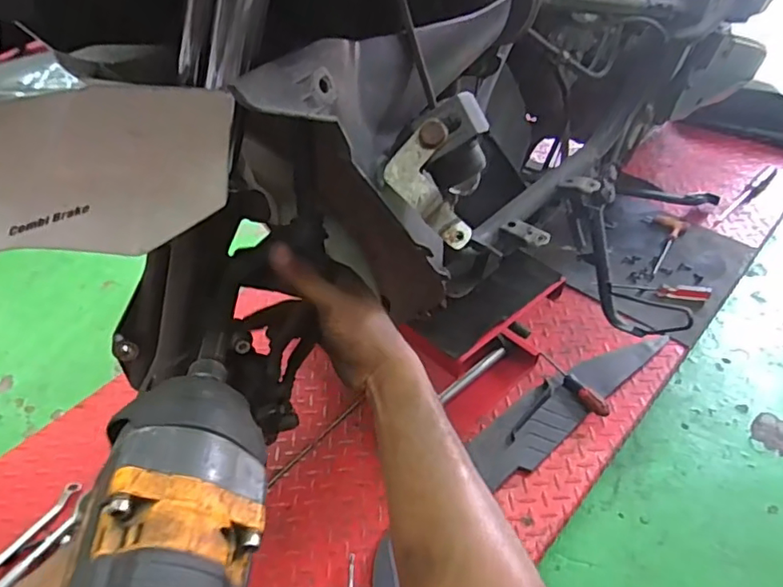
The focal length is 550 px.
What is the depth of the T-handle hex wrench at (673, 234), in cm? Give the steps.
Opposite edges: (687, 222), (649, 277)
Real size across the view ≈ 13.6 cm
Apparent size = √((687 - 649)² + (277 - 222)²) = 67 px
Depth = focal length × real size / apparent size = 550 × 13.6 / 67 = 111.6 cm
